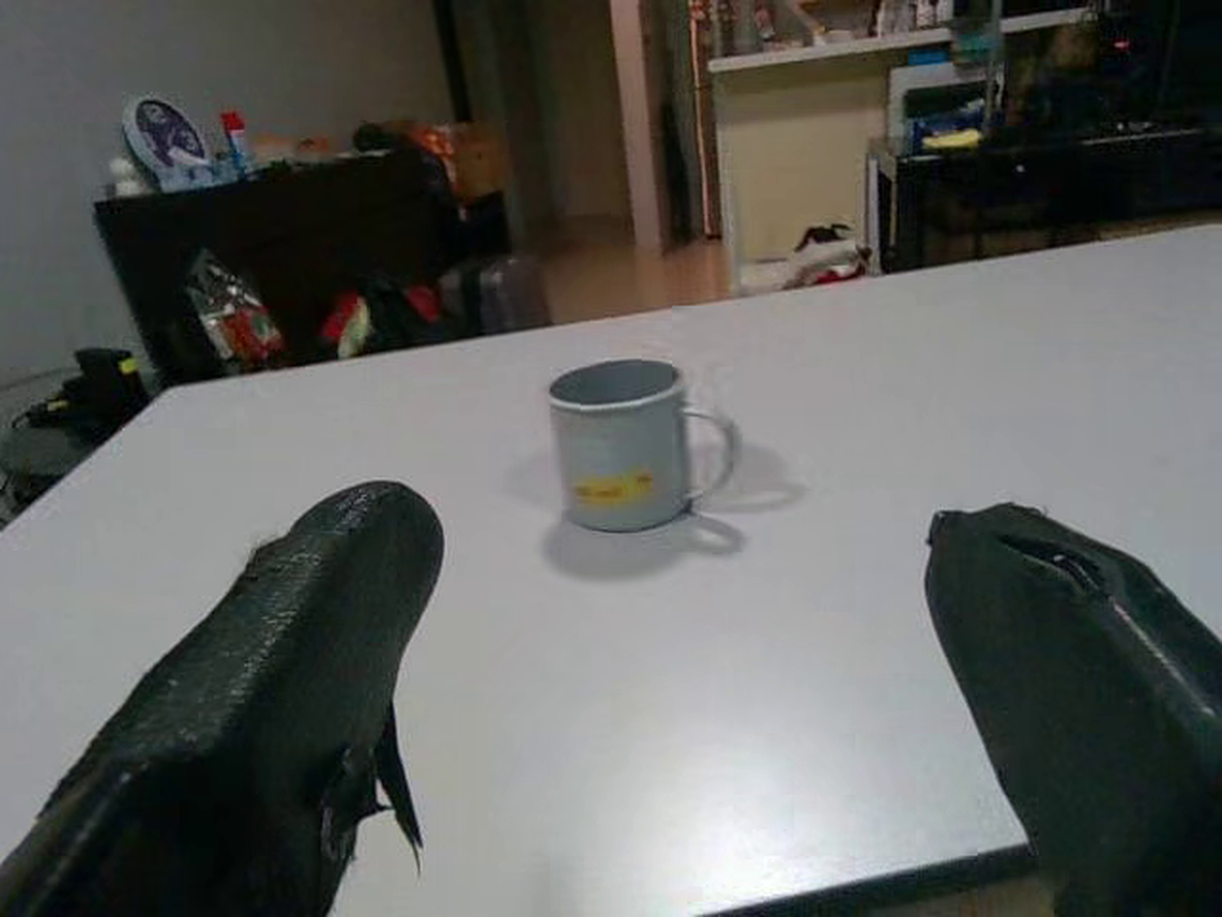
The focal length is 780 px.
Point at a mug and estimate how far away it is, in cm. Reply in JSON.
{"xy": [621, 446], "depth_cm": 38.7}
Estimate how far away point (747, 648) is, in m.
0.334
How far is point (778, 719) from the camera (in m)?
0.294
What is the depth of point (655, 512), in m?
0.413
